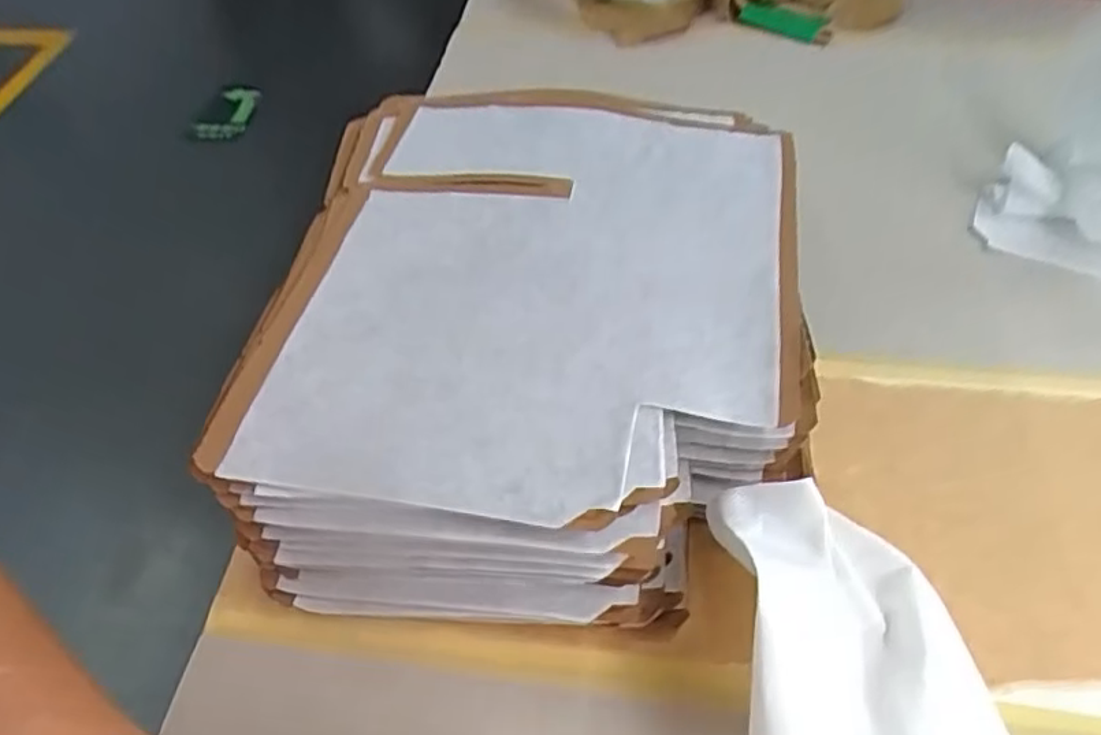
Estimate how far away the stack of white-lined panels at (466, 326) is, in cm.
34.4
